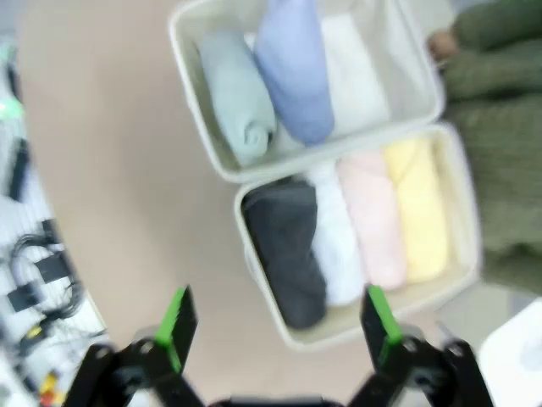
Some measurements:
The picture puts the surface at (348, 307) at a depth of 0.407 meters.
The camera is separated from the surface at (268, 358) by 0.511 meters.
In this image, the depth of the surface at (39, 321) is roughly 0.600 meters.
In camera coordinates, the surface at (197, 59) has a depth of 0.360 meters.
The straight-line distance between the surface at (197, 59) and the surface at (264, 273) is 0.284 meters.
